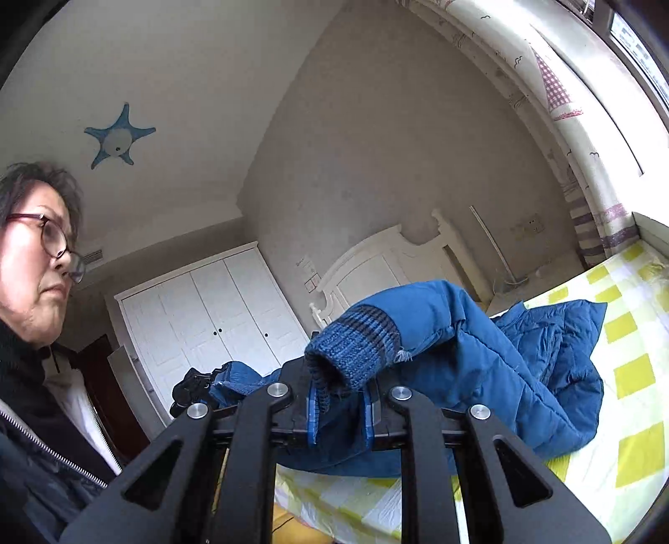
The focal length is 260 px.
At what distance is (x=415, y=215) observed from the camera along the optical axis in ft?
4.64

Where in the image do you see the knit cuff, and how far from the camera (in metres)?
(356, 347), 0.086 metres

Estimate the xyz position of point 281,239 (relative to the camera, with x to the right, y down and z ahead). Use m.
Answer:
(-0.540, -0.376, 2.478)

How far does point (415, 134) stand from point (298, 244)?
1.41 metres

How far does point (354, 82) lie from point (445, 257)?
1243 mm

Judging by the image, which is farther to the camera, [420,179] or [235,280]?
[235,280]

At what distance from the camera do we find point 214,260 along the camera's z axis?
2537mm

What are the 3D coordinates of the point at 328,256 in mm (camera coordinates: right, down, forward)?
(-59, -174, 2075)

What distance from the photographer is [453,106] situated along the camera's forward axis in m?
1.00

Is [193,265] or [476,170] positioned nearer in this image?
[476,170]

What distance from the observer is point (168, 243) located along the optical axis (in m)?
2.54

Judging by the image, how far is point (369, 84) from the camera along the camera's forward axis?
1253 mm

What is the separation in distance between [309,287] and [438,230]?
4.557 ft

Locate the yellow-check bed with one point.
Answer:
(631,376)

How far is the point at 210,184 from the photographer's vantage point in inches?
94.08

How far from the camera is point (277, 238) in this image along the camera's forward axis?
99.38 inches

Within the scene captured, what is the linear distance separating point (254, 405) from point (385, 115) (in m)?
1.60

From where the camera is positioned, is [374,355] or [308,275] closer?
[374,355]

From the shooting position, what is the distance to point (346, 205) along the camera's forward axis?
69.11 inches
